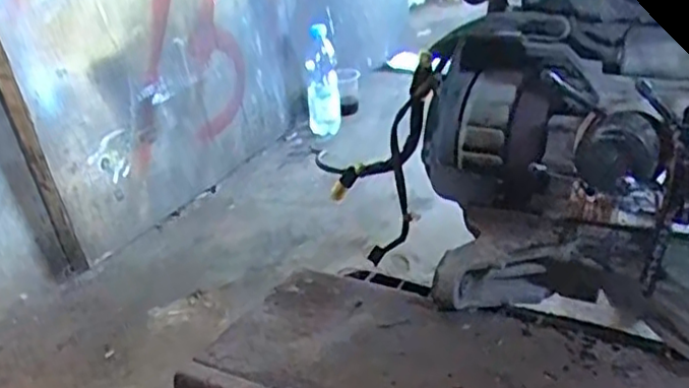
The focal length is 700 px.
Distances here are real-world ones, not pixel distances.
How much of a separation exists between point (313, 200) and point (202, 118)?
0.832 ft

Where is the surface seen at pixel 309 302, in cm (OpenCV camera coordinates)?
(-2.9, 9.1, 59.1)

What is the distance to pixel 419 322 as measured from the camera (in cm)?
55.3

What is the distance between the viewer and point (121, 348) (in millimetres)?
1045

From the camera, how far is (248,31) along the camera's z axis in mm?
1325

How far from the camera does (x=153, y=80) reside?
114.6 cm

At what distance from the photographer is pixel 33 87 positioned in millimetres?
992

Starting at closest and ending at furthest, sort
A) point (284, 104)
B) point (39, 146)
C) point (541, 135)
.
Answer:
point (541, 135) → point (39, 146) → point (284, 104)

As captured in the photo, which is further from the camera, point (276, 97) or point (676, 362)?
point (276, 97)

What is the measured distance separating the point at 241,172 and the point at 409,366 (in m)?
0.943

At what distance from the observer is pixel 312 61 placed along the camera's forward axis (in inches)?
58.71

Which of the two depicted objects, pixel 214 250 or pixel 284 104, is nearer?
pixel 214 250

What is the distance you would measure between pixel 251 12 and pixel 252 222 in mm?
397

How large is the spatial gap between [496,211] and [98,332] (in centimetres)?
71.6

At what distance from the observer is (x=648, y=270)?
51.1 cm

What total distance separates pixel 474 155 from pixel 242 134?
33.87 inches

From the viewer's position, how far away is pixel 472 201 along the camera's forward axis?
23.91 inches

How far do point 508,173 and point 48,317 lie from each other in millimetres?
766

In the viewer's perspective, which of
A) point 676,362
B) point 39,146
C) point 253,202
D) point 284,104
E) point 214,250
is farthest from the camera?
point 284,104

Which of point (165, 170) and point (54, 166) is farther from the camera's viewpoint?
point (165, 170)

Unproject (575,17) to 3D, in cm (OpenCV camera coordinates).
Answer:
(19.2, -14.6, 58.5)

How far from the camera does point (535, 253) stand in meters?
0.547

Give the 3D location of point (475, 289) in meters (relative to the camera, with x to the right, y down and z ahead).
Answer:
(0.103, 0.076, 0.558)
